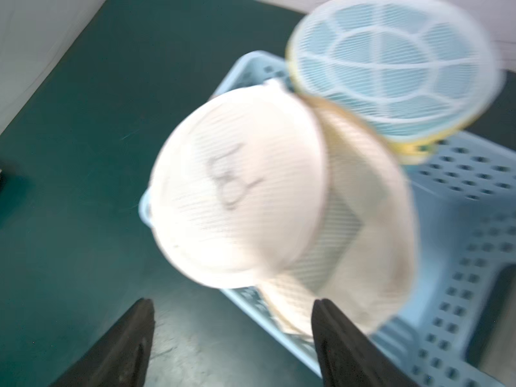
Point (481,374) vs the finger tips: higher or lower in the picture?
Lower
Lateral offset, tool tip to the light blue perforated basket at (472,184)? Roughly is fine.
Right by 24 cm
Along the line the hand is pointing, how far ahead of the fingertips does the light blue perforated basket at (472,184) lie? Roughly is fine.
14 cm
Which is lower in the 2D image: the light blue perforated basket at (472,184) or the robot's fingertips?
The robot's fingertips
